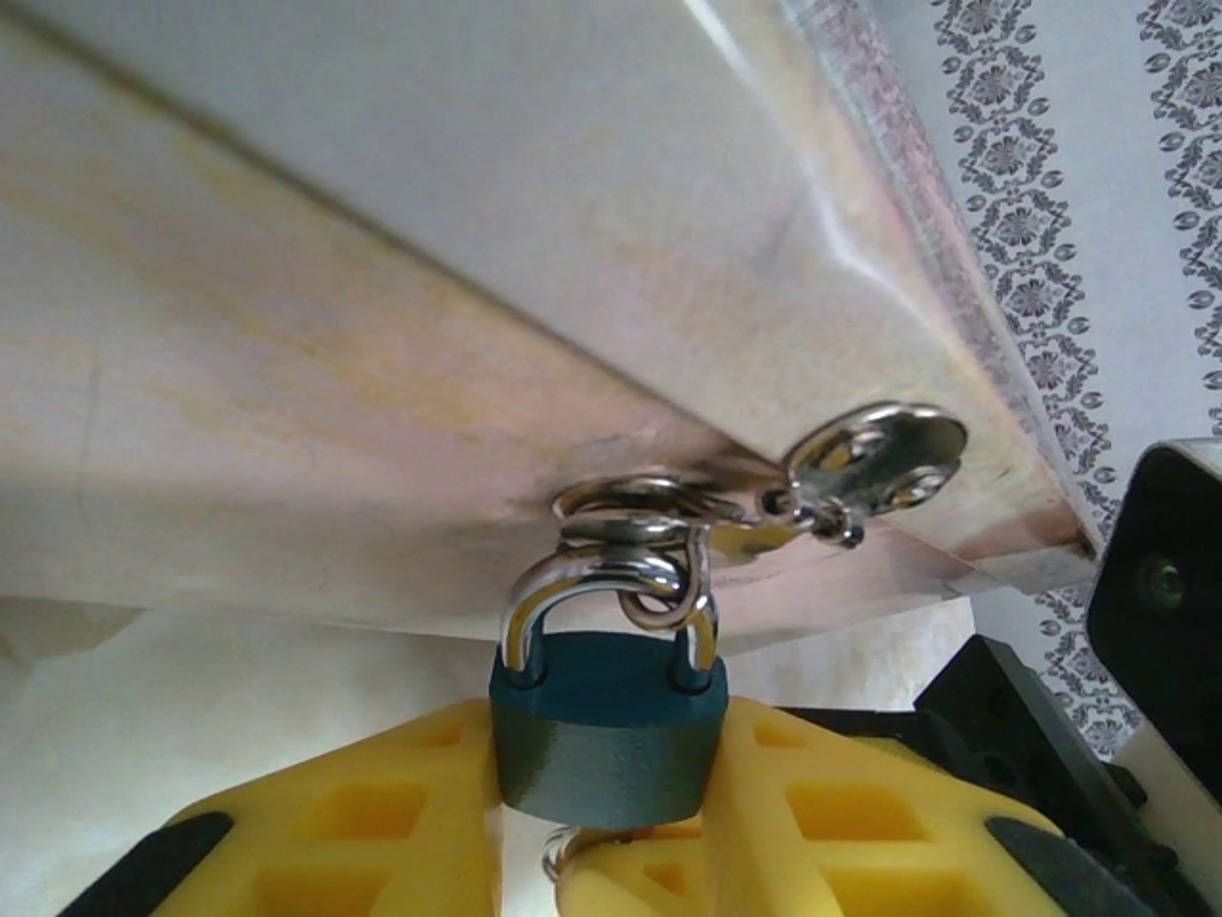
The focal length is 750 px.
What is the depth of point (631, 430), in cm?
6.2
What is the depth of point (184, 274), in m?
0.044
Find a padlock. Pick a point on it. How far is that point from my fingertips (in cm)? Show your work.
Where the fingertips would meet: pixel (604, 739), depth ≈ 9.4 cm
Padlock: pixel (604, 717), depth ≈ 7.7 cm
Forward = object depth − fingertip depth = 7.7 − 9.4 = -1.7 cm
Right of the fingertips ≈ 0.0 cm
Down from the fingertips ≈ -0.8 cm
Total distance = √(forward² + right² + down²) = √((-1.7)² + 0.0² + (-0.8)²) = 1.9 cm
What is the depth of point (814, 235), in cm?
4.5
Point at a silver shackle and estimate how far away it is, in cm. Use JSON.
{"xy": [592, 568], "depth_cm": 7.2}
